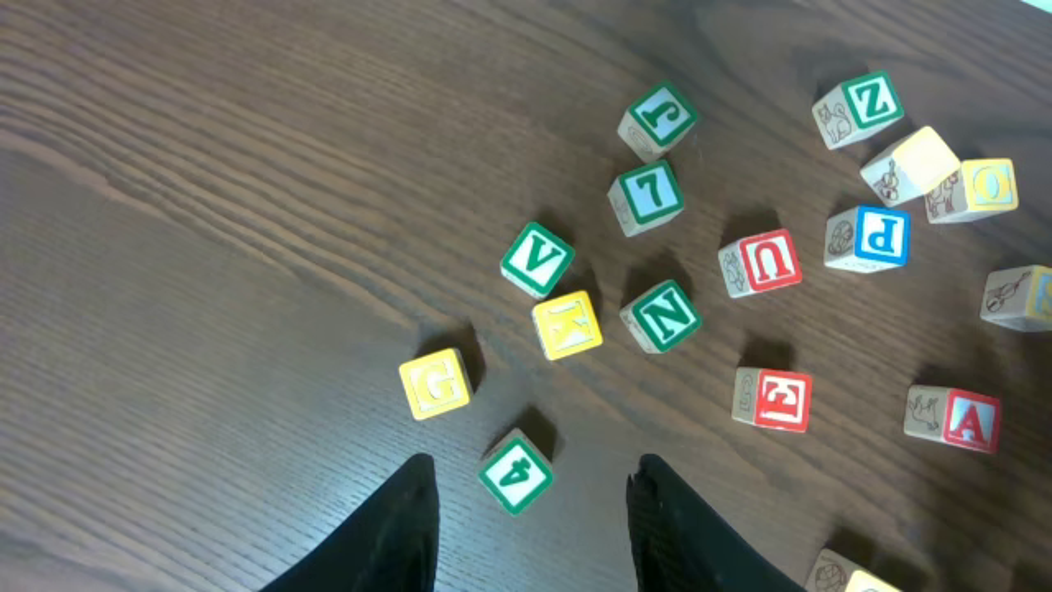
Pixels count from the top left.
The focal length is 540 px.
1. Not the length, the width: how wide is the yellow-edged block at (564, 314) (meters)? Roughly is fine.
around 0.03 m
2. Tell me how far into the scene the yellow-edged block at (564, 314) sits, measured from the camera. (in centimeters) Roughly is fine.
around 28 cm
